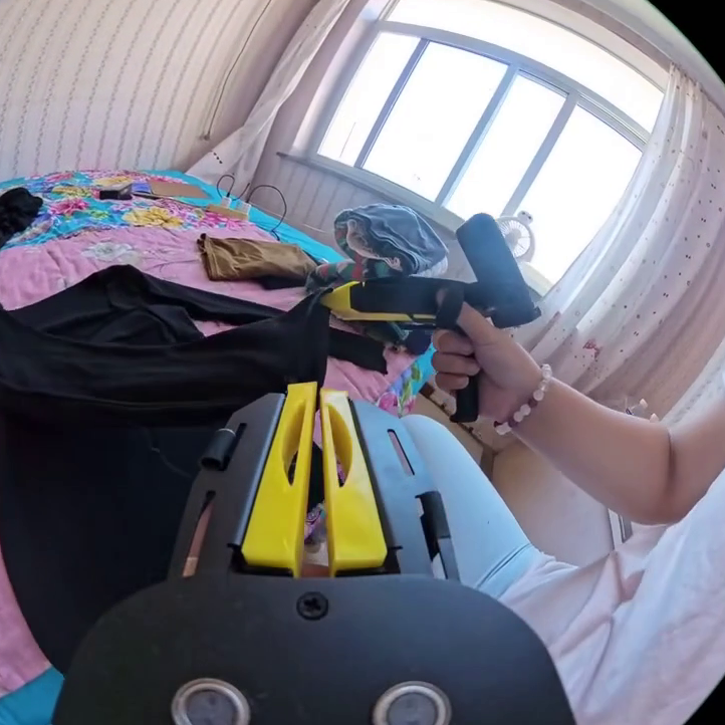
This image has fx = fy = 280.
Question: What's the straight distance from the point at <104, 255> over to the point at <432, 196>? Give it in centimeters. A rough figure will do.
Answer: 155 cm.

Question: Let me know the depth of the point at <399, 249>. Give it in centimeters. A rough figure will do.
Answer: 53 cm.

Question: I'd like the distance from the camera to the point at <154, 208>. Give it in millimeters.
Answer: 699 mm.

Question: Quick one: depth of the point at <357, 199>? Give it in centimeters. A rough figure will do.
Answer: 145 cm.

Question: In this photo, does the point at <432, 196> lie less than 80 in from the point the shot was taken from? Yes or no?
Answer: Yes.

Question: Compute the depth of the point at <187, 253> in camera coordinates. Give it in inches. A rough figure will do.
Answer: 22 in.

